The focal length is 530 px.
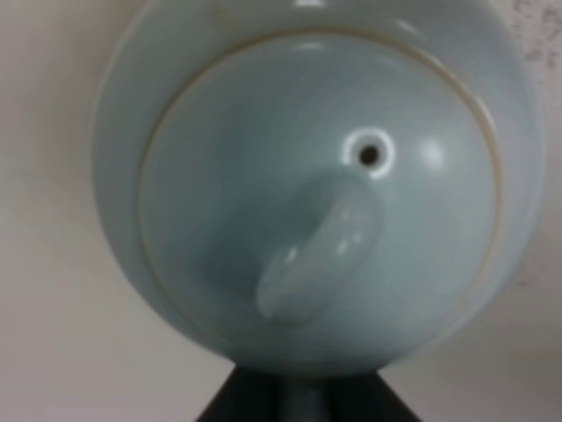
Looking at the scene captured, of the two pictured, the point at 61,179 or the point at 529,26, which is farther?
the point at 61,179

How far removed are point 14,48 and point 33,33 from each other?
0.016 metres

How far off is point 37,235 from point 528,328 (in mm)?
279

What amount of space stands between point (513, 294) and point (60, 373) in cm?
28.6

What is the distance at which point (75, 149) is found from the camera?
29.9 cm

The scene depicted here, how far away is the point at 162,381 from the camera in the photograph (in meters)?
0.336

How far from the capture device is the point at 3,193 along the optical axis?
1.058 ft

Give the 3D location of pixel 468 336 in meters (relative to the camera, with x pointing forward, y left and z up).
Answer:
(0.271, -0.092, -0.061)

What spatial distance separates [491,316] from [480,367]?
0.098 ft

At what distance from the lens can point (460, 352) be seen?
10.86 inches

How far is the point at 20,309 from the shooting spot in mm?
349

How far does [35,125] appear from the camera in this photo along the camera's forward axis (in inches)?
11.86

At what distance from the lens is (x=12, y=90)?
0.978 feet

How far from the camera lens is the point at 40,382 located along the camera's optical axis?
365mm

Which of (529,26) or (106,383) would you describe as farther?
(106,383)

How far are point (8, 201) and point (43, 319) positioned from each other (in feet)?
0.260

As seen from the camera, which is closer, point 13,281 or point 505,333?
point 505,333

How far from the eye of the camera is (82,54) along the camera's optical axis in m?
0.280

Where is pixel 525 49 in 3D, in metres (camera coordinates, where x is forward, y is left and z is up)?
(0.225, -0.100, 0.069)

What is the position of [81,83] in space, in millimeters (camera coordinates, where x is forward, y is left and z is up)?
(285, 109, 70)

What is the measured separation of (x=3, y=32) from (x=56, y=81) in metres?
0.039
